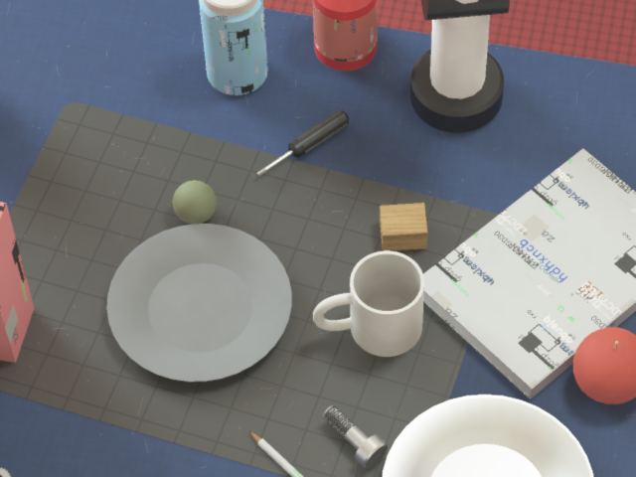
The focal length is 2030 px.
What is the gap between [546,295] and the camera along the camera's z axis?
1913 millimetres

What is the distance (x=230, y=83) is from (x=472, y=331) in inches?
14.75

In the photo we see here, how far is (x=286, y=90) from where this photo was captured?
6.824 feet

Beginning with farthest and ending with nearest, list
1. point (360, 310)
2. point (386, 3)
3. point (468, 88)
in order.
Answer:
point (386, 3)
point (468, 88)
point (360, 310)

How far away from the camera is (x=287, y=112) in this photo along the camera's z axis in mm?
2065

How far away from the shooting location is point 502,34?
3.174 meters

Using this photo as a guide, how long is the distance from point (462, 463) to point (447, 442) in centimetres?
2.4

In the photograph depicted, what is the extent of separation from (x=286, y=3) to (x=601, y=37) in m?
0.499

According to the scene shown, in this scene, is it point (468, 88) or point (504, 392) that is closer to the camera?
point (504, 392)

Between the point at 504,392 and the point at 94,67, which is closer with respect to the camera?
the point at 504,392

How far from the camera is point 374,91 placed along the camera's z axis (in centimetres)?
207.7

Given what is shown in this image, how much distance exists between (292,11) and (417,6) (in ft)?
0.651

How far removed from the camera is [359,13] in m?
2.020

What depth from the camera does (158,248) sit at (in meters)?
1.960

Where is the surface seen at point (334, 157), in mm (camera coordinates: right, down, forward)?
(16, -81, 2033)

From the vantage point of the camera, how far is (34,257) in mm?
1973

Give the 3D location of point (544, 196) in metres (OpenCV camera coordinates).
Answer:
(0.221, -0.041, 1.976)
